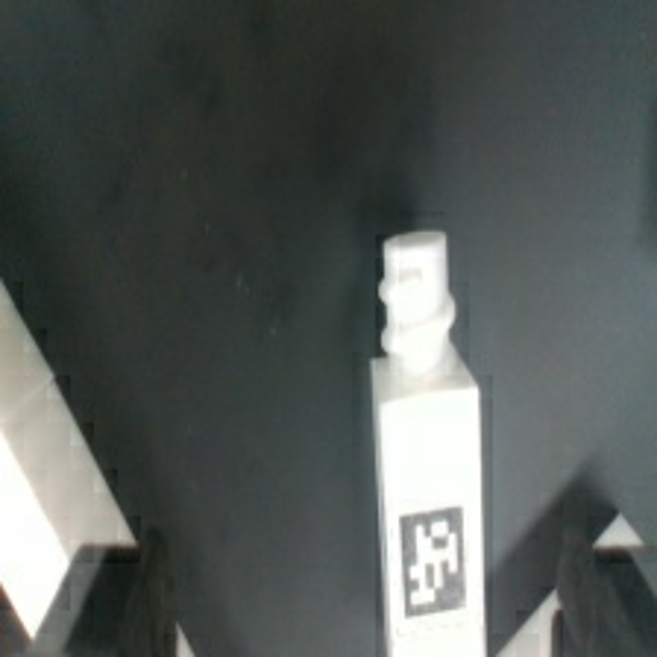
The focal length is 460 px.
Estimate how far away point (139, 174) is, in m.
0.160
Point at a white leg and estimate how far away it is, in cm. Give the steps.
Location: (429, 470)
Opposite edges: (377, 446), (480, 443)
Size in pixels = √((480 − 377)² + (446 − 443)²) = 103 px
Actual size ≈ 3.2 cm
Depth = focal length × actual size ÷ size in pixels = 460 × 3.2 ÷ 103 = 14.3 cm
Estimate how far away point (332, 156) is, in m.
0.160
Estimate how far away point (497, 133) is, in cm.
15.9
